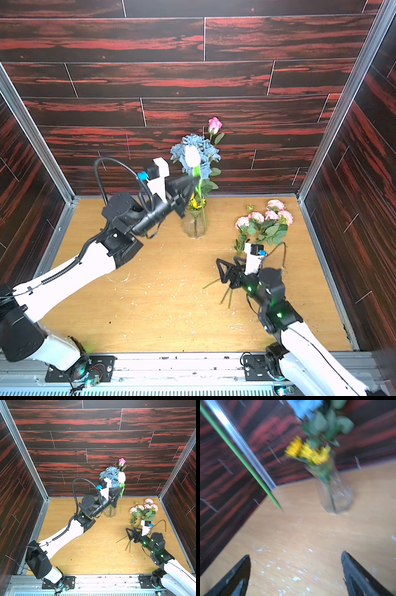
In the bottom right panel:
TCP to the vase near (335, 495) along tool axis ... 25.8 centimetres
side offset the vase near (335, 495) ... right: 13.1 centimetres
